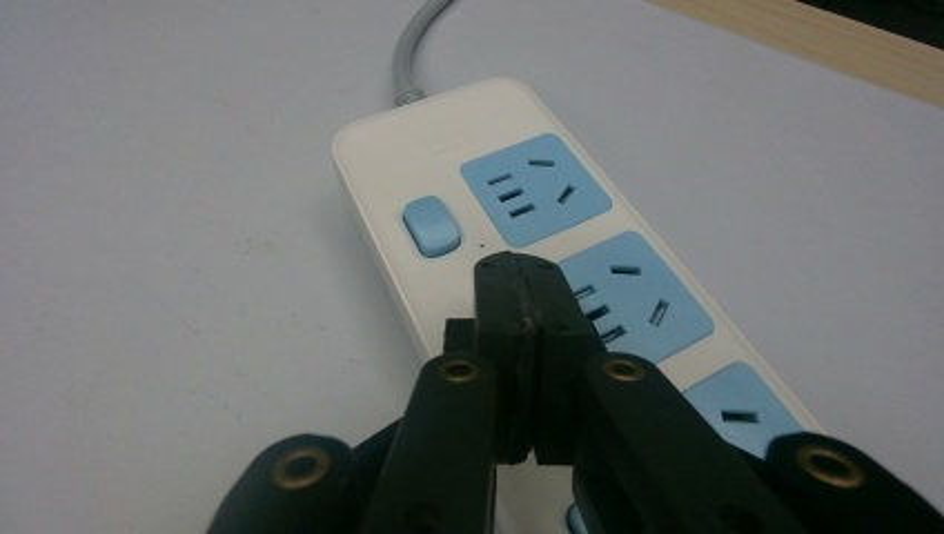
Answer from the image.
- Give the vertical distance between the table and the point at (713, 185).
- 0.000m
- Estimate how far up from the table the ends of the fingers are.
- 0.036m
